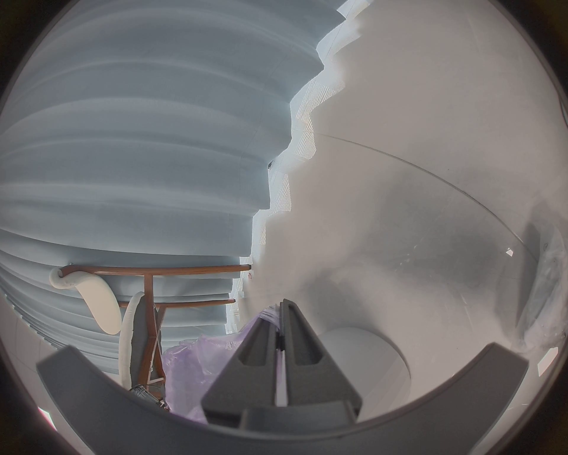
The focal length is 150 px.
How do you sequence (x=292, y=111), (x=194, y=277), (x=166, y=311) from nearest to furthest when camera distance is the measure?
(x=292, y=111)
(x=194, y=277)
(x=166, y=311)

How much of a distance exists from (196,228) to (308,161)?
0.39 metres

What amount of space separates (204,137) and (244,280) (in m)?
0.58

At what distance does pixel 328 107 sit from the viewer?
28.2 cm

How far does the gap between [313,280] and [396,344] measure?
187 mm

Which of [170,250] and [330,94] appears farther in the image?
[170,250]

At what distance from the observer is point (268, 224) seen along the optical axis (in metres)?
0.49

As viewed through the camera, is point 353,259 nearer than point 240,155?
Yes

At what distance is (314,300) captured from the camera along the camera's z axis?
0.29m

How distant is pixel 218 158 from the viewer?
370 mm

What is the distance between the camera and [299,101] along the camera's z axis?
0.36 meters

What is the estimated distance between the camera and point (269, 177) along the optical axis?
1.494 feet

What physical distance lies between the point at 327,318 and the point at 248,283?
43.2 cm

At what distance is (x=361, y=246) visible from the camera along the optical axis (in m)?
0.22

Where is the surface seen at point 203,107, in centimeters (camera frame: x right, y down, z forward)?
(-15.4, -23.3, 22.7)

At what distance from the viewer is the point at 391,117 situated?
0.17 meters

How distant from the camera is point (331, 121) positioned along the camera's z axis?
0.28 m

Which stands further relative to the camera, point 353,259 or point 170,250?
point 170,250

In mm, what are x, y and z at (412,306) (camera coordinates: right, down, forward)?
(162, 97, 142)

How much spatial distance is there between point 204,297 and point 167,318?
267mm

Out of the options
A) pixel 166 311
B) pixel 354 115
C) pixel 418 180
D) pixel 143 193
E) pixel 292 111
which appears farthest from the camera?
pixel 166 311

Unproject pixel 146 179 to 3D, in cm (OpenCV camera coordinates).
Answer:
(-30.7, -10.8, 26.3)

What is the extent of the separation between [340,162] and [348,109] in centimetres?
11.5
